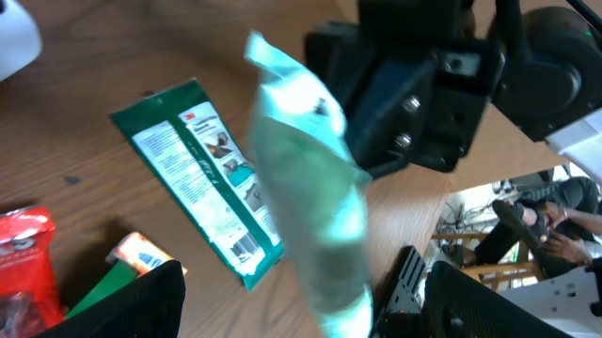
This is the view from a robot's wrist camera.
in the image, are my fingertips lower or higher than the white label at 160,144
lower

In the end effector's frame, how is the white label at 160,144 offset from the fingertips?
left by 19.5 cm, down by 8.0 cm, forward by 31.6 cm

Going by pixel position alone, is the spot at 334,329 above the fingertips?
no

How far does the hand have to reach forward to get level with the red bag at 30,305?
11.7 cm

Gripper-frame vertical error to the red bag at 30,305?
down by 15.6 cm

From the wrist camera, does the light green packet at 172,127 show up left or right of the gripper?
left

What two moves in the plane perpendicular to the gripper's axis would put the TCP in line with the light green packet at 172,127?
left by 18.5 cm, down by 6.4 cm

